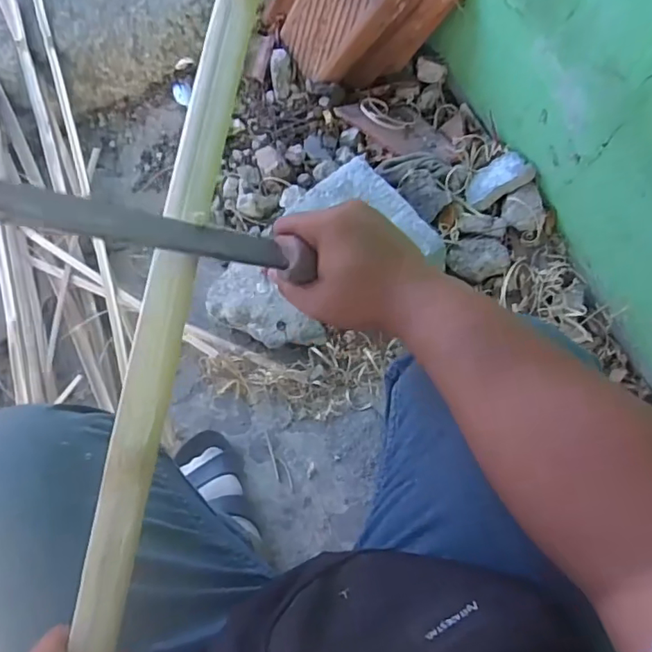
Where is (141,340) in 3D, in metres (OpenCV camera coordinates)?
(-0.110, 0.009, 0.316)

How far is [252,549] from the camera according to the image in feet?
2.069

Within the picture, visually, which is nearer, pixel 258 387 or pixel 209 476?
pixel 209 476

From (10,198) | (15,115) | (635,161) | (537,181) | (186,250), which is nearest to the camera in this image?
(10,198)

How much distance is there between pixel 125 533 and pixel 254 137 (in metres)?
0.798

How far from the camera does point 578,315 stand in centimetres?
77.8

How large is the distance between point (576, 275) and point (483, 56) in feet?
1.244

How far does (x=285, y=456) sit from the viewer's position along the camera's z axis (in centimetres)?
78.1

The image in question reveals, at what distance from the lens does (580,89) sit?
67.5 cm

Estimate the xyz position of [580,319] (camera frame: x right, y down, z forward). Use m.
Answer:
(0.395, -0.009, 0.794)

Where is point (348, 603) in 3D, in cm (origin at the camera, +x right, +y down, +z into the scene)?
(1.3, 15.6, 28.4)

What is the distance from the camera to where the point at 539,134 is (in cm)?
78.9

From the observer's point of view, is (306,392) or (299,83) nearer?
(306,392)

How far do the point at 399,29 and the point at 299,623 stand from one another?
87.9 cm

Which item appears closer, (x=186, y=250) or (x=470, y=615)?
(x=470, y=615)

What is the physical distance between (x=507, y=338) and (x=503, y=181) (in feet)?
1.927

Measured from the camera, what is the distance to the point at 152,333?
31.8 cm

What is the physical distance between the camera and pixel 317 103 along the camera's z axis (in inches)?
37.21

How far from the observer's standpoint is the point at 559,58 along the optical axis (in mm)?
686

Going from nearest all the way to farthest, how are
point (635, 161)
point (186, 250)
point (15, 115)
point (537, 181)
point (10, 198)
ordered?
point (10, 198)
point (186, 250)
point (635, 161)
point (537, 181)
point (15, 115)

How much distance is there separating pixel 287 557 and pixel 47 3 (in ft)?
3.433

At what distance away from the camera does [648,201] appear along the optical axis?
2.124 feet

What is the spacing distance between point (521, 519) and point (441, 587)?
0.209 feet
